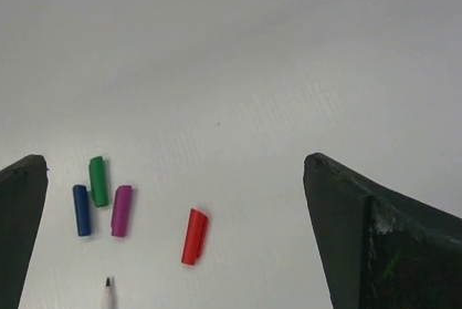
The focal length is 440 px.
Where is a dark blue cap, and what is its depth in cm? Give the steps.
Pixel: (83, 214)
Edges: (79, 185), (85, 235)
Span in the image = √((85 − 79)² + (235 − 185)²) = 50 px
True span ≈ 4.2 cm
Distance = focal length × true span / span in the image = 440 × 4.2 / 50 = 37.0 cm
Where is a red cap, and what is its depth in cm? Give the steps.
Pixel: (198, 222)
Edges: (190, 263), (200, 211)
Span in the image = √((200 − 190)² + (263 − 211)²) = 53 px
True span ≈ 3.9 cm
Distance = focal length × true span / span in the image = 440 × 3.9 / 53 = 32.4 cm
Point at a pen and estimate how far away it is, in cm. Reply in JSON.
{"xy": [107, 305], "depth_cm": 33.6}
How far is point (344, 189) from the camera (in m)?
0.114
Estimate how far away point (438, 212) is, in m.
0.094
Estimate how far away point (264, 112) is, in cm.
35.6
